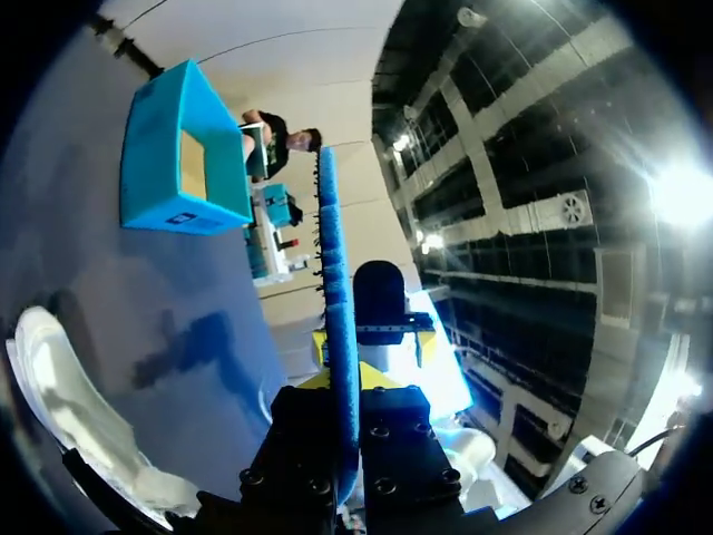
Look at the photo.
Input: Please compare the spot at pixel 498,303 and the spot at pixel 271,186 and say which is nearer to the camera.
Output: The spot at pixel 271,186.
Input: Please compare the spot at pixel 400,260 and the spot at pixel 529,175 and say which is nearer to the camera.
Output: The spot at pixel 400,260.
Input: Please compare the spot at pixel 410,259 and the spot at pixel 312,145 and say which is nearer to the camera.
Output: The spot at pixel 312,145.
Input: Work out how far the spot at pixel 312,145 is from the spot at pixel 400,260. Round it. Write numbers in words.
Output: One hundred thirty-seven centimetres.
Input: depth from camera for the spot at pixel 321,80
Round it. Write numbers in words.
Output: One hundred sixty-eight centimetres.
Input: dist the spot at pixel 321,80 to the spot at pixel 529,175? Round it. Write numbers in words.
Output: Three hundred fifty-two centimetres.
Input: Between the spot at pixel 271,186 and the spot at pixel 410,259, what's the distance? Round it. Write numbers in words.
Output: One hundred forty-eight centimetres.
